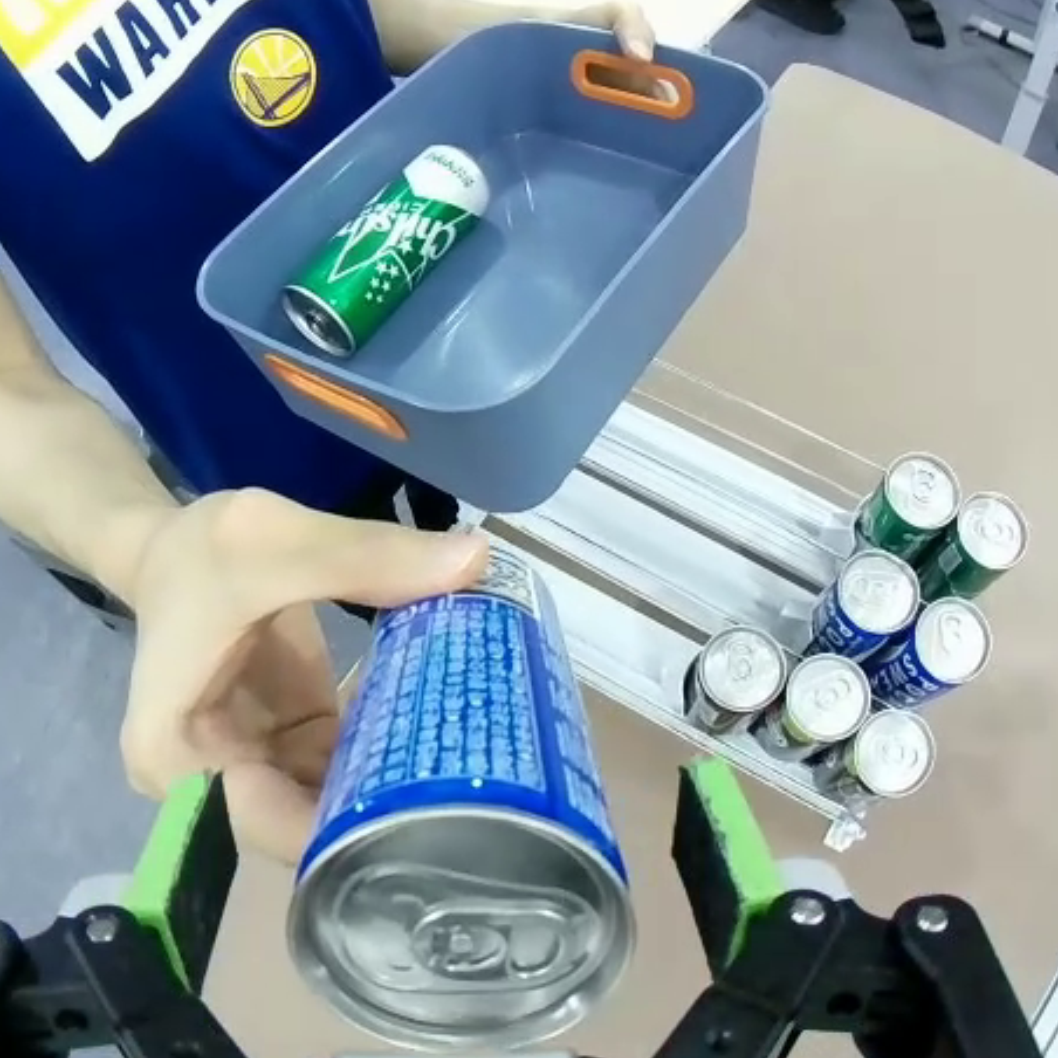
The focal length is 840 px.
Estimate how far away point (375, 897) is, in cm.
13.9
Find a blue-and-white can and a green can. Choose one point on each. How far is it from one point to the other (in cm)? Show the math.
Blue-and-white can: at (464, 806), depth ~ 13.5 cm
Green can: at (385, 253), depth ~ 42.8 cm
Gap in the image plane ~ 19.1 cm
Depth gap = 42.8 - 13.5 = 29.3 cm
Distance = sqrt(gap in the image plane**2 + depth gap**2) = sqrt(19.1**2 + 29.3**2) = 35.0 cm
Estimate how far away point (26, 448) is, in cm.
35.5
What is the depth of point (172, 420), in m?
0.60
